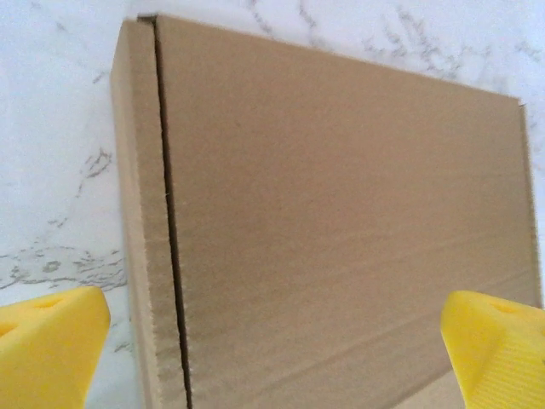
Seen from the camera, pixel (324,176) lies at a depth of 0.14 meters.
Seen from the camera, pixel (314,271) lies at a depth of 0.13 meters.
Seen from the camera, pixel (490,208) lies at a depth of 0.21 meters.
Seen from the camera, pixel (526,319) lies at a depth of 0.07 meters.
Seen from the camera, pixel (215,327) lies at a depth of 0.11 meters.
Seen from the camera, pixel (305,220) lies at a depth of 0.13 meters.
